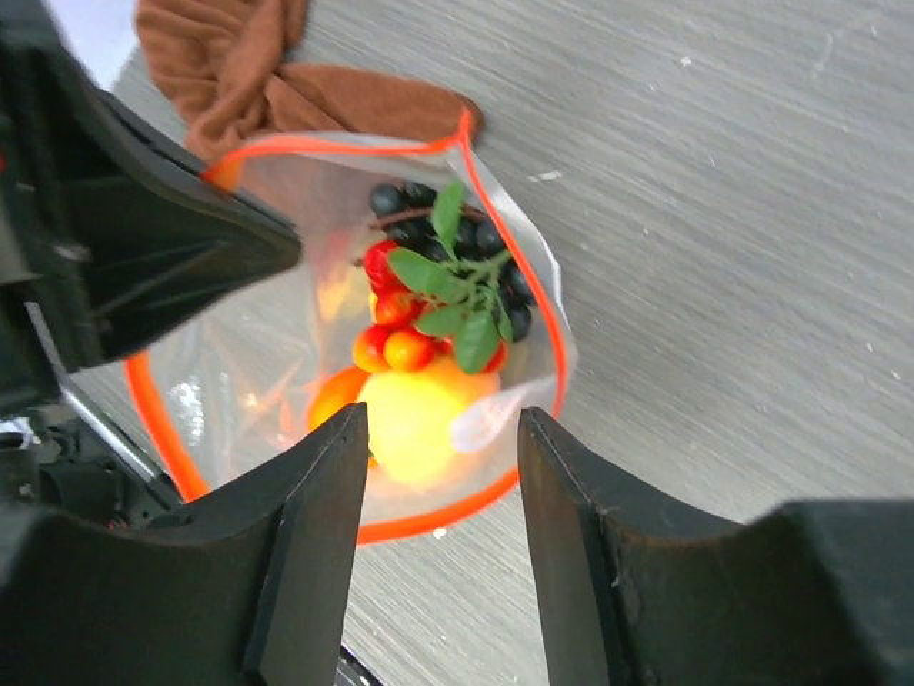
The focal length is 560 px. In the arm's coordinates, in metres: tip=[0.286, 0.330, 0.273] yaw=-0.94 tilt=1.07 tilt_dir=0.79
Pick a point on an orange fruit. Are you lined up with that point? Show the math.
Orange fruit: pixel (369, 342)
Going straight down, the gripper lands at: (550, 437)
Gap right in the image ≈ -0.078 m
Gap up in the image ≈ 0.047 m
Image right, in the arm's axes = (cos(yaw), sin(yaw)) = (cos(-0.94), sin(-0.94)) = (0.590, -0.808)
Image up, in the arm's axes = (-sin(yaw), cos(yaw)) = (0.808, 0.590)
Move = gap right * image right + gap up * image up = -0.078 * (0.590, -0.808) + 0.047 * (0.808, 0.590) = (-0.008, 0.091) m
New position = tip + move = (0.286, 0.330) + (-0.008, 0.091) = (0.278, 0.421) m
Distance to move = sqrt((-0.008)^2 + 0.091^2) = 0.091 m
Lined up (within 0.02 m)? 0.091 >= 0.02, so no
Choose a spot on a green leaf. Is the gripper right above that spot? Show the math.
Green leaf: pixel (477, 335)
Going straight down, the gripper lands at: (550, 437)
Gap right in the image ≈ -0.022 m
Gap up in the image ≈ 0.050 m
Image right, in the arm's axes = (cos(yaw), sin(yaw)) = (cos(-0.94), sin(-0.94)) = (0.590, -0.808)
Image up, in the arm's axes = (-sin(yaw), cos(yaw)) = (0.808, 0.590)
Move = gap right * image right + gap up * image up = -0.022 * (0.590, -0.808) + 0.050 * (0.808, 0.590) = (0.027, 0.047) m
New position = tip + move = (0.286, 0.330) + (0.027, 0.047) = (0.313, 0.377) m
Distance to move = sqrt(0.027^2 + 0.047^2) = 0.054 m
Lined up (within 0.02 m)? 0.054 >= 0.02, so no
